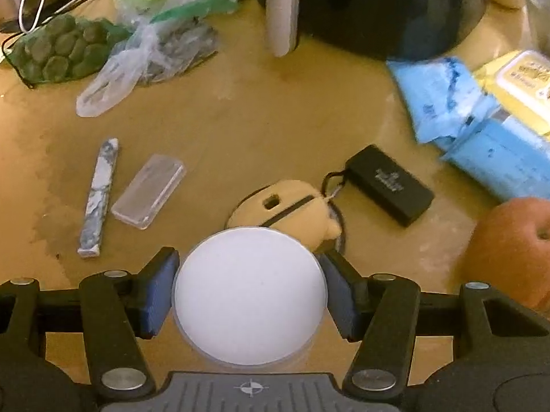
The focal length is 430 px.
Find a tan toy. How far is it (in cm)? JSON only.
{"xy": [294, 208], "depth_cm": 27.5}
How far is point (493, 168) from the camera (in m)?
0.288
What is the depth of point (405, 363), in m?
0.062
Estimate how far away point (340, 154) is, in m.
0.355
